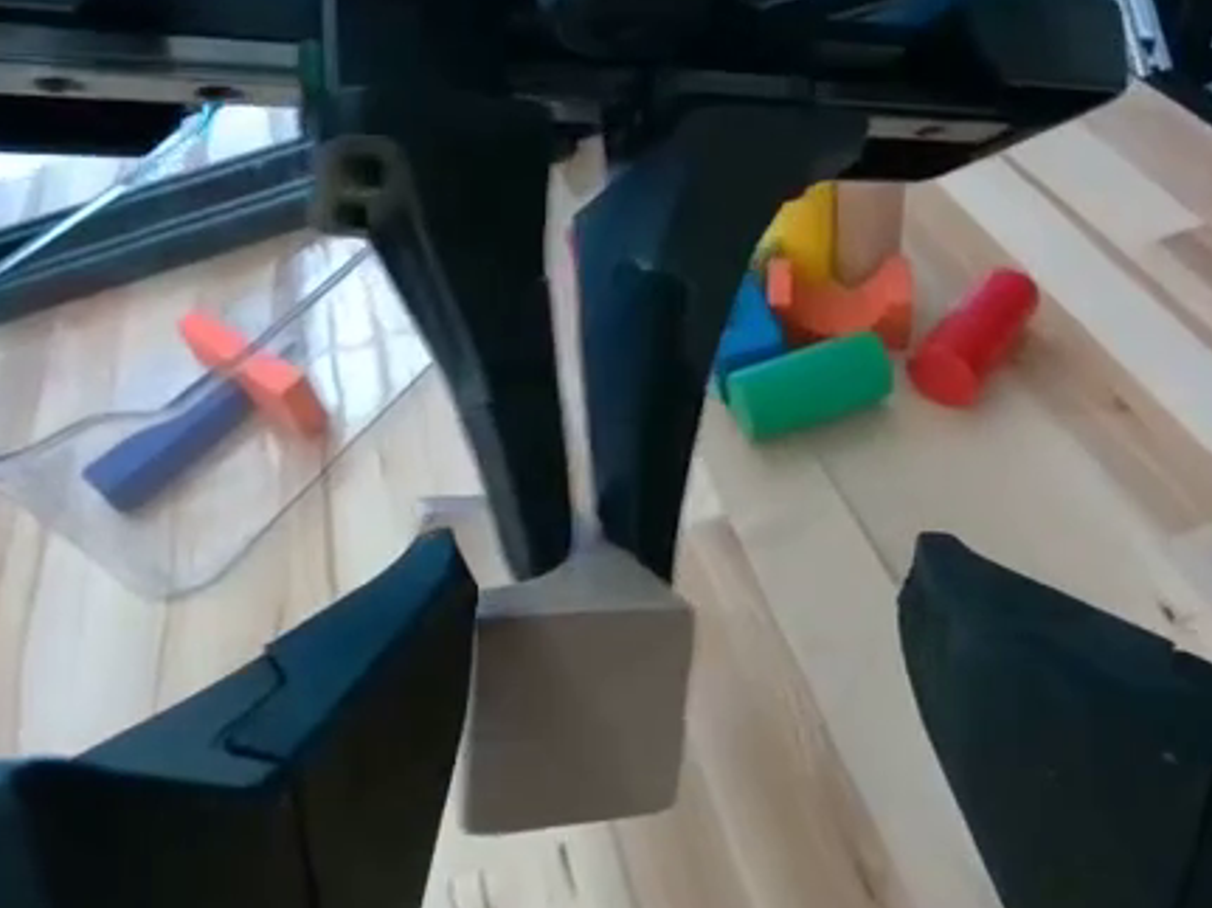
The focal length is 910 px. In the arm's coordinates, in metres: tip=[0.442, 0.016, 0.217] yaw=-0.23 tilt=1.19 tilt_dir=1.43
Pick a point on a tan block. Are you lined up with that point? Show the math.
Tan block: pixel (577, 712)
Where the gripper would land, going straight down: (698, 633)
Gap right in the image ≈ -0.017 m
Gap up in the image ≈ -0.007 m
Image right, in the arm's axes = (cos(yaw), sin(yaw)) = (cos(-0.23), sin(-0.23)) = (0.974, -0.228)
Image up, in the arm's axes = (-sin(yaw), cos(yaw)) = (0.228, 0.974)
Move = gap right × image right + gap up × image up = -0.017 × (0.974, -0.228) + (-0.007) × (0.228, 0.974) = (-0.018, -0.003) m
Target = tip + move = (0.442, 0.016) + (-0.018, -0.003) = (0.424, 0.013) m
Distance to move = √((-0.018)² + (-0.003)²) = 0.018 m
Lined up (within 0.02 m)? 0.018 < 0.02, so yes
